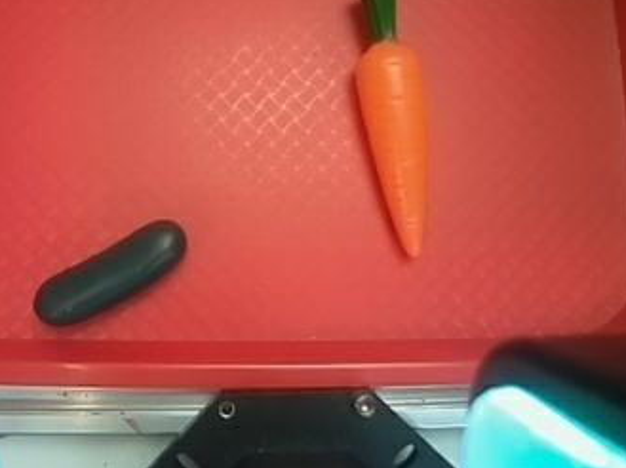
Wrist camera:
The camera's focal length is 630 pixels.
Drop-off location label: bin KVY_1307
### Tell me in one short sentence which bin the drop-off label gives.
The drop-off label gives bin KVY_1307.

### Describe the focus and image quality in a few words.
Slightly soft and low resolution.

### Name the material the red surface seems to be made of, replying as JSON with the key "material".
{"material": "plastic"}

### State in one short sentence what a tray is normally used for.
A tray is normally used for holding or carrying items such as food.

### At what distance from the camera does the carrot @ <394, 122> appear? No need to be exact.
About 293 millimetres

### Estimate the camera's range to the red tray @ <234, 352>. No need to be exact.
About 291 millimetres

